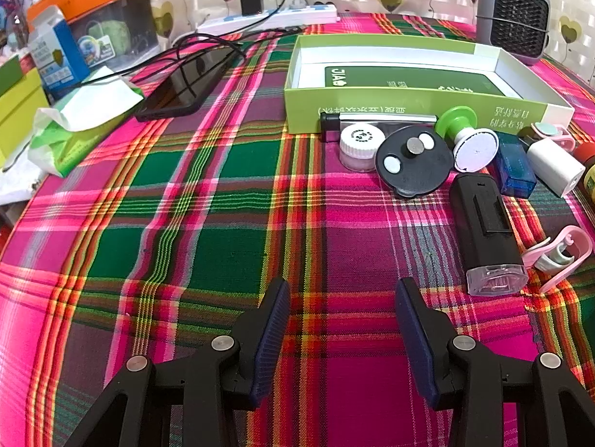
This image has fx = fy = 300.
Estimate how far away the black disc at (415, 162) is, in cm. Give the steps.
Physical size ≈ 4.0 cm
Edge pixels: (390, 135), (438, 187)
Size in the image = sqrt((438 - 390)^2 + (187 - 135)^2) = 71 px
Depth = focal length * physical size / size in the image = 300 * 4.0 / 71 = 16.9 cm
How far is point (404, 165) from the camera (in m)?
0.161
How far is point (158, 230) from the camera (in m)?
0.147
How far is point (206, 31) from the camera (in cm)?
42.3
